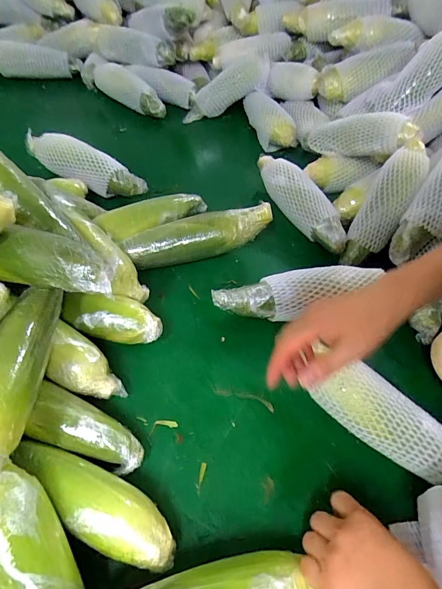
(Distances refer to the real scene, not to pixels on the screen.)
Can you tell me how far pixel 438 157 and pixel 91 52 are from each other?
915mm

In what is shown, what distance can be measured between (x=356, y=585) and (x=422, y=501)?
161 mm

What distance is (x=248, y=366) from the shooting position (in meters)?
0.503

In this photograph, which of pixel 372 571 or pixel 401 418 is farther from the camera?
pixel 401 418

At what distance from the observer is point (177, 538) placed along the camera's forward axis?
1.238 ft

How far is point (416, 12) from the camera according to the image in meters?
0.773

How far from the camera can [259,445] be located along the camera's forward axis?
1.460ft

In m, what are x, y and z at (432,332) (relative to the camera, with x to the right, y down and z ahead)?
(0.298, 0.053, 0.508)

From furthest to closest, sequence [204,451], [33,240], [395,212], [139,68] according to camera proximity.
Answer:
1. [139,68]
2. [395,212]
3. [204,451]
4. [33,240]

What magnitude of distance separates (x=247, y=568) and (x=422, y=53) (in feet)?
2.817

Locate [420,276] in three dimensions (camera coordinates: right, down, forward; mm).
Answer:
(183, -16, 331)

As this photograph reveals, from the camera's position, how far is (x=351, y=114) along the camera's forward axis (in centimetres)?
72.3

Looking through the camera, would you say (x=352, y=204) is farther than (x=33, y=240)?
Yes

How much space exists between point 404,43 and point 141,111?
609 mm

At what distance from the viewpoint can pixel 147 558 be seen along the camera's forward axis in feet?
1.113

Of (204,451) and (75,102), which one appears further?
(75,102)

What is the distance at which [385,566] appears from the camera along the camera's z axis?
291 millimetres

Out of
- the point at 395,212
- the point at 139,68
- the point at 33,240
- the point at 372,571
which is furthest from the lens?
the point at 139,68

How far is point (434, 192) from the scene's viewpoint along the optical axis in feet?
1.824

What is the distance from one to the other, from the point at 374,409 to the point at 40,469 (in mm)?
363

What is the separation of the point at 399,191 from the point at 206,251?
0.327m

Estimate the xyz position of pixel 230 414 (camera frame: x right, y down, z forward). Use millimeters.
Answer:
(12, 155, 464)

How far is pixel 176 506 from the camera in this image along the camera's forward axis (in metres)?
0.398
